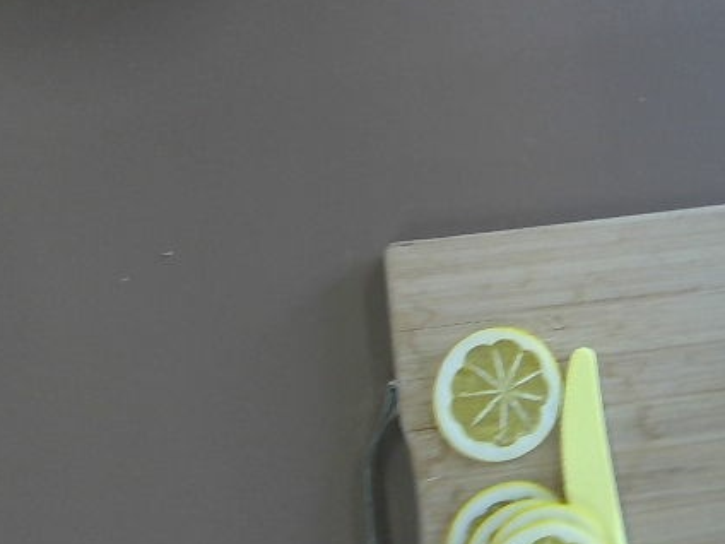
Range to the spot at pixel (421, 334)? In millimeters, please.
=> 364mm.
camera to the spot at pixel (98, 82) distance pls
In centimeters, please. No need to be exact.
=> 39cm.
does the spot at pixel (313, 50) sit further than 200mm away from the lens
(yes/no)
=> Yes.
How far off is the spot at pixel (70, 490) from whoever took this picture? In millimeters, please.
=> 370mm.
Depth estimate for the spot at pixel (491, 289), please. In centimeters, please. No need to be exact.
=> 37cm.
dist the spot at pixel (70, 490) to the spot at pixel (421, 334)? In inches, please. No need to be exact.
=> 7in.
